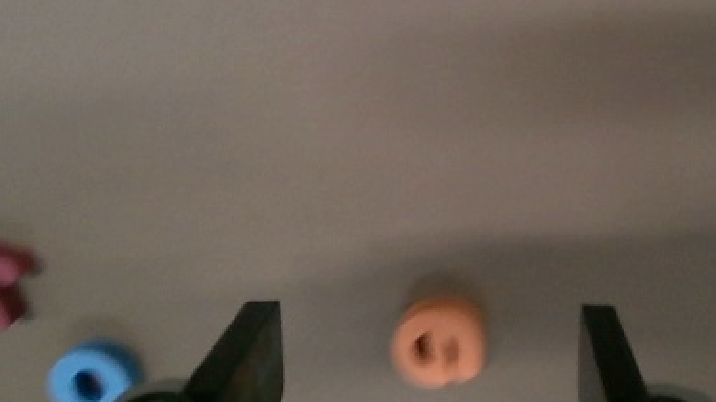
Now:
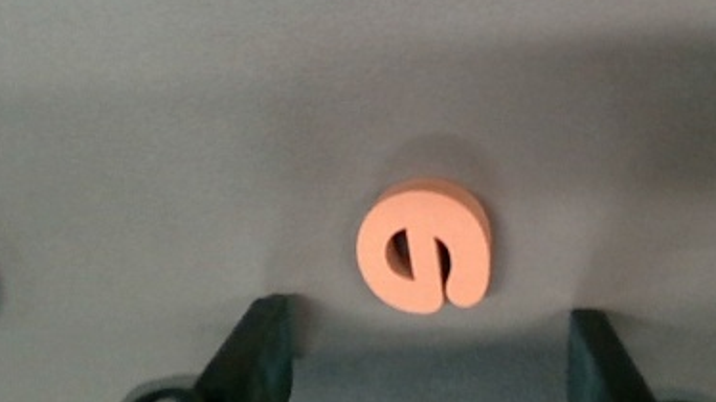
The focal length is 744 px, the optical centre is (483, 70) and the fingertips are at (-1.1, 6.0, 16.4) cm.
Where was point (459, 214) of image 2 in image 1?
[461, 319]
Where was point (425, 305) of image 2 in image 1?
[441, 383]
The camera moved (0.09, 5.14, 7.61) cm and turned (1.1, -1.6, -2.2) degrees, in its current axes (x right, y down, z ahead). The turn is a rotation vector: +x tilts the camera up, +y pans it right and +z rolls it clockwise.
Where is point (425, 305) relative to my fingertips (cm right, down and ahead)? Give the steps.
Match in image 1: (441, 383)
Lens distortion: small
Without the rotation = (441, 383) rotated by (-1.1, 1.6, 2.2) degrees = (449, 398)
Shift in y = 398 - 305 = 93 px
Pixels from centre = 398 - 70 = 328 px
Depth = (focal length · move down - pixels from centre · move ahead) / shift = (744 · 5.14 - 328 · 7.61) / 93 = (3824.16 - 2496.08) / 93 = 1328.08 / 93 = 14.3 cm
Right of the camera = (x - centre x) · depth / focal length = (425 - 483) · 14.3 / 744 = -1.1 cm
Down from the camera = (y - centre y) · depth / focal length = (305 - 70) · 14.3 / 744 = 4.5 cm
Offset = (right, down, depth) - fingertips = (-1.1, 4.5, 14.3) - (-1.1, 6.0, 16.4) = (0.0, -1.5, -2.1) cm
Would the fingertips close on that exact spot? maybe
